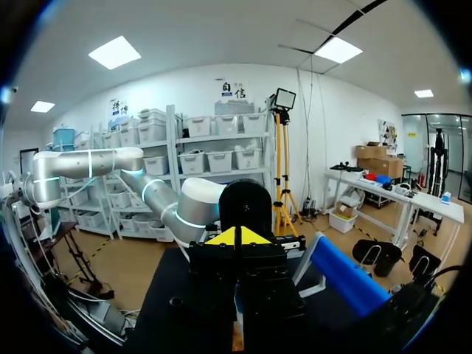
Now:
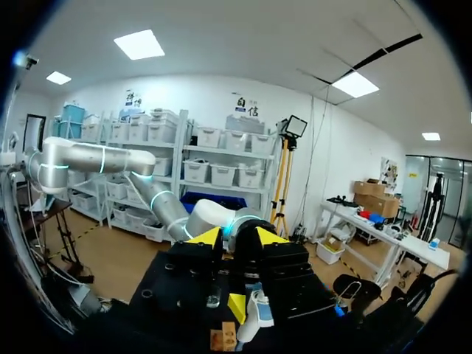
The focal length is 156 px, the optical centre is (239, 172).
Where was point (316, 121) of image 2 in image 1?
[305, 93]
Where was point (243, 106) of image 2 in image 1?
[228, 90]
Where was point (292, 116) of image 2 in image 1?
[279, 89]
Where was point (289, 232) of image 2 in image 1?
[298, 207]
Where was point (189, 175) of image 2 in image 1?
[186, 168]
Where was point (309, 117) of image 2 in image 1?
[297, 90]
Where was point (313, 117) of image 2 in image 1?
[302, 90]
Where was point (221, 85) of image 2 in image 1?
[203, 74]
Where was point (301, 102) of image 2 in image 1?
[286, 76]
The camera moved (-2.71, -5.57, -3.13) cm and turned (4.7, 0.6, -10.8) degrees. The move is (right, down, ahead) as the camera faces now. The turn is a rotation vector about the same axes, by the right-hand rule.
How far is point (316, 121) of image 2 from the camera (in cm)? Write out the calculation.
In image 1: (305, 93)
Lens distortion: too large to triangulate
Estimated depth ≈ 245.3 cm
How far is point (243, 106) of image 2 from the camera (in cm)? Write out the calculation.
In image 1: (228, 90)
Lens distortion: too large to triangulate
Estimated depth ≈ 228.5 cm
